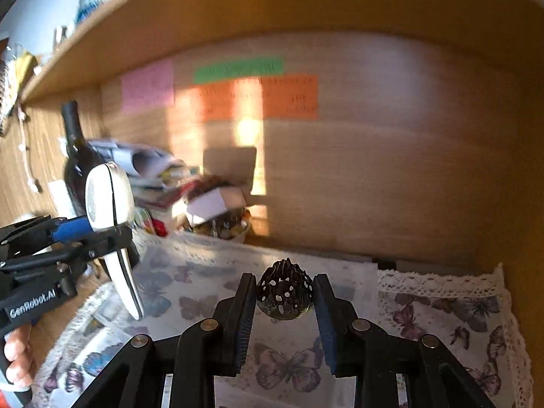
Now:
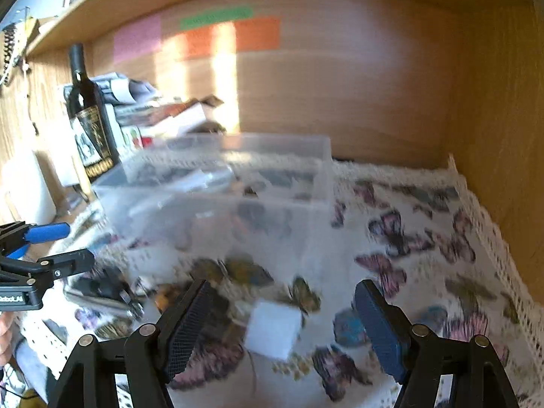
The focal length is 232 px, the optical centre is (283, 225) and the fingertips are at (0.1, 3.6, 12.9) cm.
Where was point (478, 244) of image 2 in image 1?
[507, 369]
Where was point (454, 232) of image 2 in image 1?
[487, 360]
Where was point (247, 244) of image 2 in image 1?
[272, 395]
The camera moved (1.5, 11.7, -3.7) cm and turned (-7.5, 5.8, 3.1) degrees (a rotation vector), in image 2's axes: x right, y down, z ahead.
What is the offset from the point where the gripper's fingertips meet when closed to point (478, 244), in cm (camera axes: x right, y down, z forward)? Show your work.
Same point in image 1: (507, 369)
Lens distortion: too large to triangulate
Depth ≈ 21.7 cm
Right of the camera ≈ 24.9 cm
Down from the camera ≈ 2.5 cm
Offset = (right, down, depth) − fingertips = (24.9, 2.5, 21.7) − (0.1, 3.6, 12.9) = (24.8, -1.1, 8.8) cm
Would the fingertips close on that exact spot? no
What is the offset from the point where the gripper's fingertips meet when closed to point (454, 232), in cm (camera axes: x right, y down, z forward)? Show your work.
Same point in image 1: (487, 360)
Lens distortion: too large to triangulate
Depth ≈ 24.0 cm
Right of the camera ≈ 22.0 cm
Down from the camera ≈ 0.9 cm
Offset = (right, down, depth) − fingertips = (22.0, 0.9, 24.0) − (0.1, 3.6, 12.9) = (21.9, -2.7, 11.1) cm
Would the fingertips close on that exact spot? no
